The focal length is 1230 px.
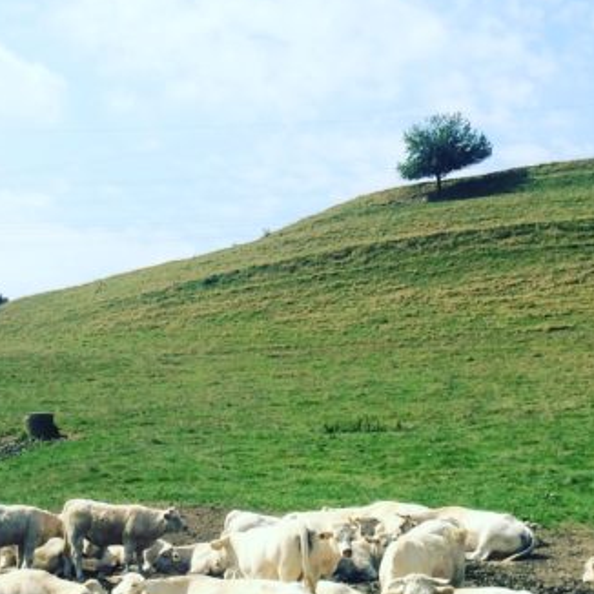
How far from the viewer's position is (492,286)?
65.7 meters

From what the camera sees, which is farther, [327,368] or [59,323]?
[59,323]

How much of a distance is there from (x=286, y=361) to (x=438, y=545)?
1502 inches

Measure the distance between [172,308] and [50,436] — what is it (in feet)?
111

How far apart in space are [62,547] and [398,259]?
55635mm

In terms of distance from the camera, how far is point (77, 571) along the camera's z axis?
61.7 feet

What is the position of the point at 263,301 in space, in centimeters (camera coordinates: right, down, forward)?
(-191, 23, 6921)

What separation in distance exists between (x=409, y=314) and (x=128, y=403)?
21024 mm

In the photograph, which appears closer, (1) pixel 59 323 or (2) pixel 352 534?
(2) pixel 352 534

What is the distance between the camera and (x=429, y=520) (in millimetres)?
20285

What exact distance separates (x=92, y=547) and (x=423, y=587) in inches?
328

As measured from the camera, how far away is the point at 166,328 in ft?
218

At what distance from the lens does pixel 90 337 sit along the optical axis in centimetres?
6735

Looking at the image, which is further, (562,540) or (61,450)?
(61,450)

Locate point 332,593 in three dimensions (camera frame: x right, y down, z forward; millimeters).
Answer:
(385, 3383, 14783)

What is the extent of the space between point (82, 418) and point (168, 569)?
78.5 feet

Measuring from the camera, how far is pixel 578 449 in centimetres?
3267

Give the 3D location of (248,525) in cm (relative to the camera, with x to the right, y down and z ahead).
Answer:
(-77, 349, 1948)

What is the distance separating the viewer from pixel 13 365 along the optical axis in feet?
194

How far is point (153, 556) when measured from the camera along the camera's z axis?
18782 millimetres

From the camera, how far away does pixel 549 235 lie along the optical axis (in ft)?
243

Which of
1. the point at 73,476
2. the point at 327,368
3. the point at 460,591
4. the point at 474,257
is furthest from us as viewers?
the point at 474,257

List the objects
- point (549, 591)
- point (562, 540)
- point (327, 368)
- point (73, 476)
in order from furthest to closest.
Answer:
point (327, 368) → point (73, 476) → point (562, 540) → point (549, 591)
